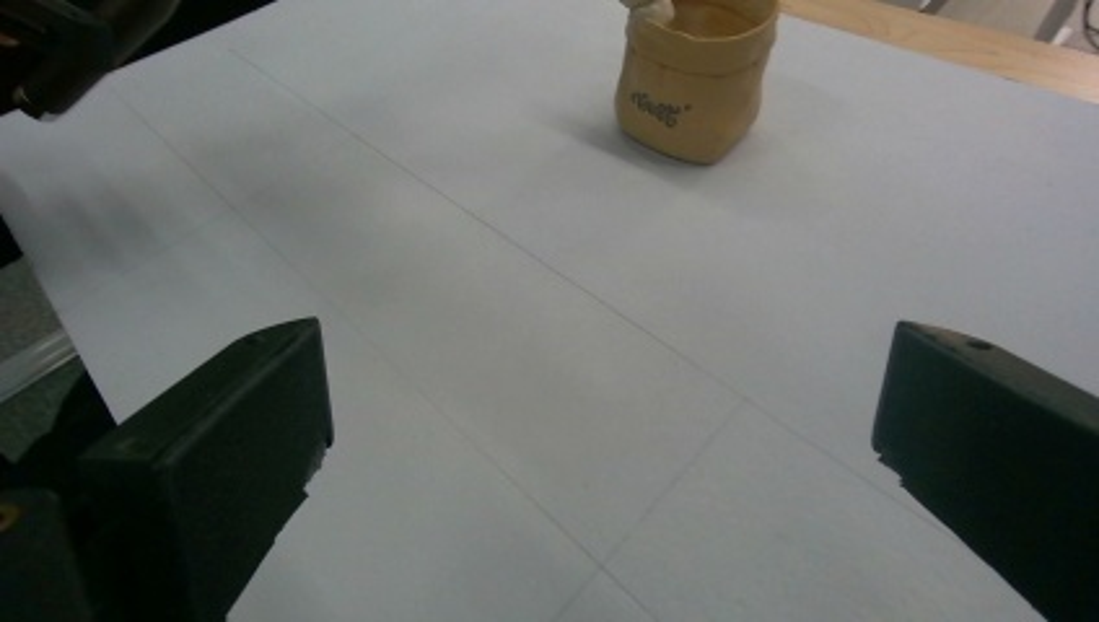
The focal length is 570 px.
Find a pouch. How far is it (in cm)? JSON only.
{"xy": [693, 79], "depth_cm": 28.8}
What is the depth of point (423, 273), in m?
0.301
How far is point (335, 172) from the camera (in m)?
0.362
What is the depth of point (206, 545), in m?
0.061
